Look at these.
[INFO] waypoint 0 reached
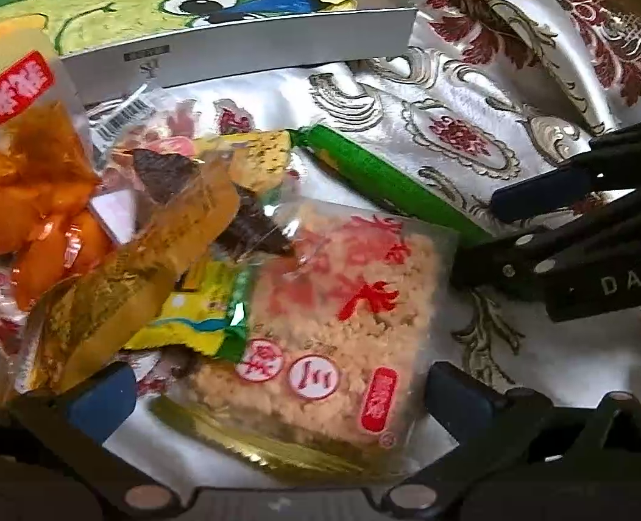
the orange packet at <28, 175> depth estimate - 13 centimeters
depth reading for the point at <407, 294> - 15 centimeters
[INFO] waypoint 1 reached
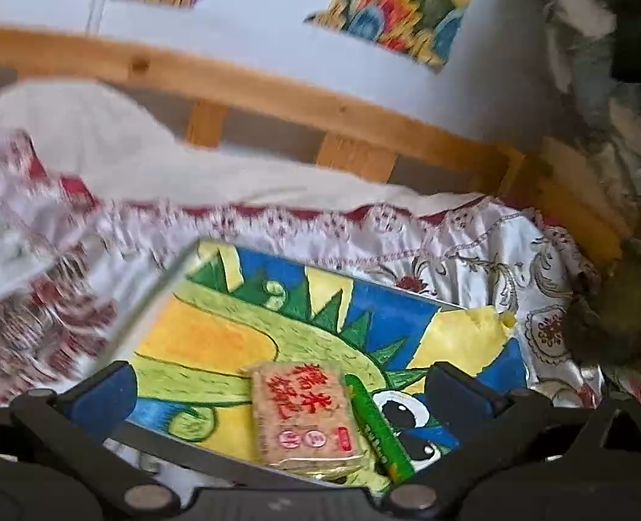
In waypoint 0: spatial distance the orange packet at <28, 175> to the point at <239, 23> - 14 centimeters
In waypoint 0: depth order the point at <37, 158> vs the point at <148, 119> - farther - the point at <148, 119>
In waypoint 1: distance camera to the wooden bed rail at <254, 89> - 58 centimeters
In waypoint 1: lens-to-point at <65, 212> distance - 42 centimeters
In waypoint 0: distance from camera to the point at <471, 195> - 24 centimeters
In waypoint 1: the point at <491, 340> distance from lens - 46 centimeters
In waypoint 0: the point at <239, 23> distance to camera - 21 centimeters
